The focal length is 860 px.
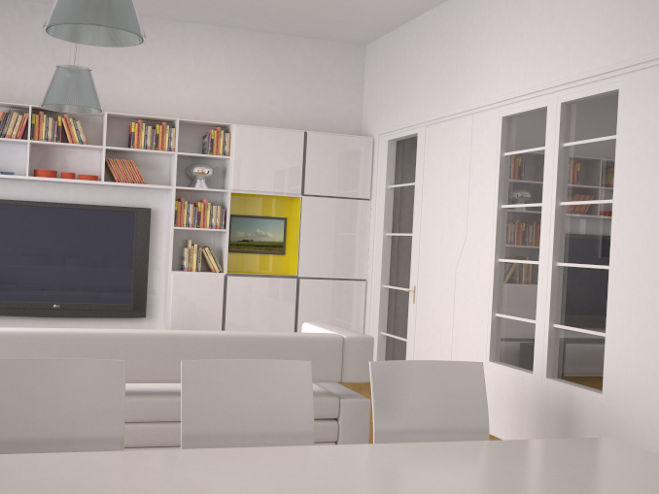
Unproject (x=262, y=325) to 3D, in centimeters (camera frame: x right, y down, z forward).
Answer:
(-66, 78, 853)

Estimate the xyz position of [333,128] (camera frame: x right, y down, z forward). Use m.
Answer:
(0.05, -1.26, 9.15)

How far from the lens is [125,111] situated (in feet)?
27.7

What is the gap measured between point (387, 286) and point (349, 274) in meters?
0.52

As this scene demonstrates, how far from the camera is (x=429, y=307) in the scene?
7491 millimetres

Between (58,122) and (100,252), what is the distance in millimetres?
1275

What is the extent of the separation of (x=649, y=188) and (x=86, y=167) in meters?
5.35

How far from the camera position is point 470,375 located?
10.9 ft

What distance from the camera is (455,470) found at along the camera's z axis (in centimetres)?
248

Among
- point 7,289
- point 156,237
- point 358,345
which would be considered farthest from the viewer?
point 156,237

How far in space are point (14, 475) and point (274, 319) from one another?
6.39m

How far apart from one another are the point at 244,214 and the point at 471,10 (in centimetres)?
311

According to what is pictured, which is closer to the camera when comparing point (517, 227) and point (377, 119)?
point (517, 227)

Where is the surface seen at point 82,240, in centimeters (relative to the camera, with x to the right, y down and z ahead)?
(-235, -6, 817)

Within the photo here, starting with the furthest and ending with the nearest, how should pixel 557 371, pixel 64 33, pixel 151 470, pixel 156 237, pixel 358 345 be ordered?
pixel 156 237
pixel 557 371
pixel 358 345
pixel 64 33
pixel 151 470

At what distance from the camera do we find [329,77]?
29.9 ft

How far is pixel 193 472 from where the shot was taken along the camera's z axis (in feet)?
7.59

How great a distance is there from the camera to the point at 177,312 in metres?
8.25

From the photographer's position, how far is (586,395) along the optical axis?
5.34 meters

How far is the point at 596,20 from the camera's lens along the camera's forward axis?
17.8 ft

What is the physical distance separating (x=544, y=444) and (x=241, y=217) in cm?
615

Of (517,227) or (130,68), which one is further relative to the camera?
(130,68)
